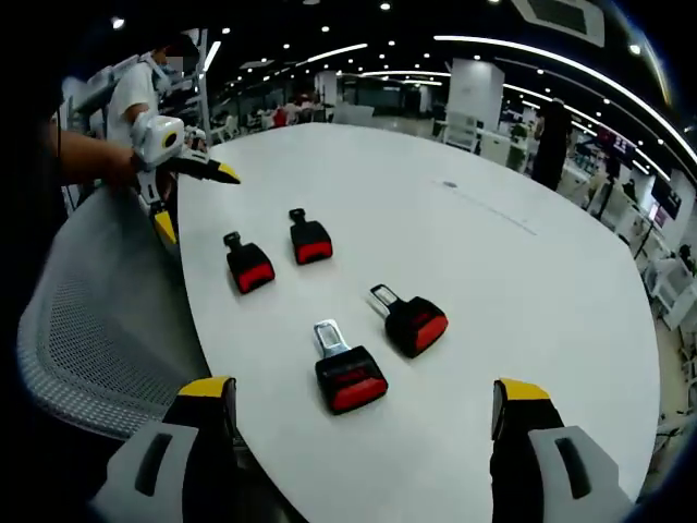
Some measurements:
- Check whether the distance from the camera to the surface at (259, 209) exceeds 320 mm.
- Yes.
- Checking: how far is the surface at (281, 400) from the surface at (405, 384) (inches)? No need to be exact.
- About 5 in.
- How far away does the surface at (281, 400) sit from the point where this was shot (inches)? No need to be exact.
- About 7 in.
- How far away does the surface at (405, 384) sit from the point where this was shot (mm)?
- About 207 mm.
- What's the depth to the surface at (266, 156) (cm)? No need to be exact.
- About 85 cm.
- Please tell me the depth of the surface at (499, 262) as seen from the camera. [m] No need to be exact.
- About 0.37 m.
